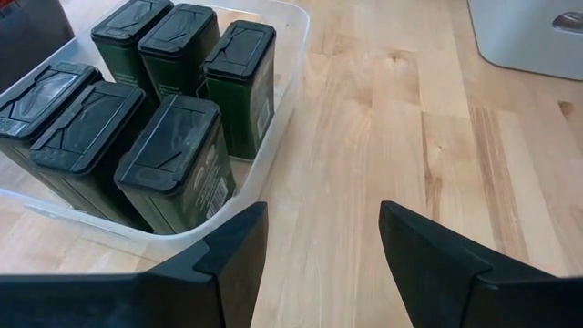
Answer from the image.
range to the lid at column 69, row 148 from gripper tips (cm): 11.6
